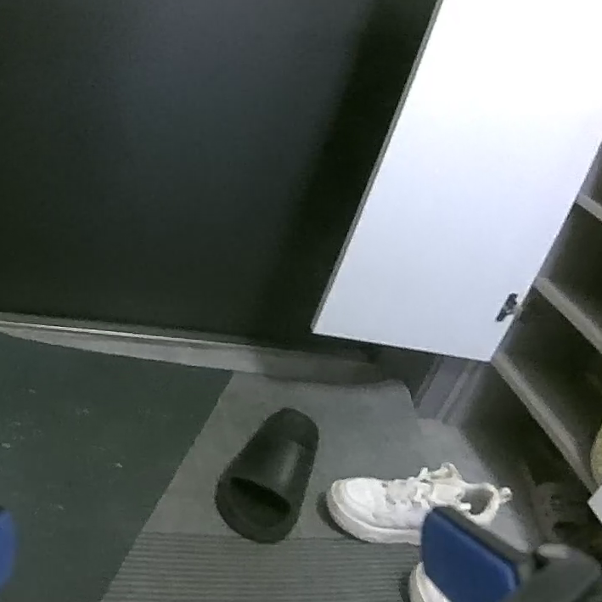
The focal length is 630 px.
In a left-right mirrored copy of the photo, which side of the white sneaker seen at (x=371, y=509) is the black slide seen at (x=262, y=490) on, right or left? Return JSON. Answer: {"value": "right"}
To carry something from the white sneaker over to the black slide, which direction in the camera image does the arm travel, right or left? Return JSON. Answer: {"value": "left"}
